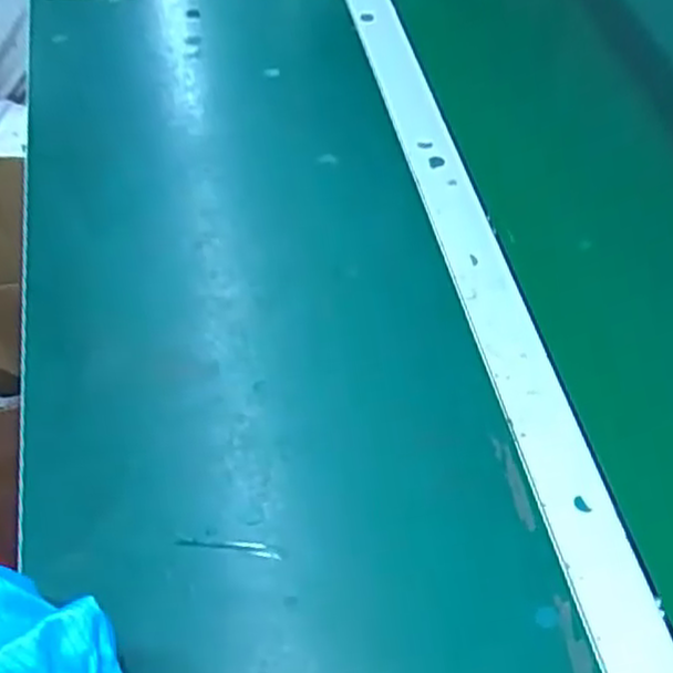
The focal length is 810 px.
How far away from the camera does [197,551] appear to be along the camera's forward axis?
44.6cm

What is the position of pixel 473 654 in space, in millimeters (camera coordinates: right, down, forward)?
(72, 166, 394)

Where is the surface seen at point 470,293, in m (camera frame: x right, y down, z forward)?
(0.095, -0.024, 0.579)

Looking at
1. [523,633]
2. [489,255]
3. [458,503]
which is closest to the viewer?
[523,633]

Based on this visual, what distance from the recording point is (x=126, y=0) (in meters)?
0.890

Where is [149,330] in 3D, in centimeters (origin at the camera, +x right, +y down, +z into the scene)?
(-12.6, 0.2, 56.6)

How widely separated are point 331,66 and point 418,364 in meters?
0.357

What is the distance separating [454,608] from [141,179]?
0.443 metres

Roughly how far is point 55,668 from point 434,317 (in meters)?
0.349

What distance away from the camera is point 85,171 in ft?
2.313

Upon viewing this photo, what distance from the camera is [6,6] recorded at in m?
1.243

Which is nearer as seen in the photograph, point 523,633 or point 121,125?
point 523,633

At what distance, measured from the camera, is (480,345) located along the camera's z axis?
54.5 cm

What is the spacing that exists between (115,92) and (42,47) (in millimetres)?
114

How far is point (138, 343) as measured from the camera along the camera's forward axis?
557 millimetres

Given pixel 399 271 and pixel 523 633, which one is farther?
pixel 399 271

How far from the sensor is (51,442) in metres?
0.489

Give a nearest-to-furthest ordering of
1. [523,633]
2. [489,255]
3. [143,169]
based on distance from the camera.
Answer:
[523,633], [489,255], [143,169]

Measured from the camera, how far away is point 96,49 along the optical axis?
2.740 feet

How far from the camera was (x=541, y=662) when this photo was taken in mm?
392

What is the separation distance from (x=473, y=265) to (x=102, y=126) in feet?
1.161

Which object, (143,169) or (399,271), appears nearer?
(399,271)

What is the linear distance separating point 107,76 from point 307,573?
1.787ft
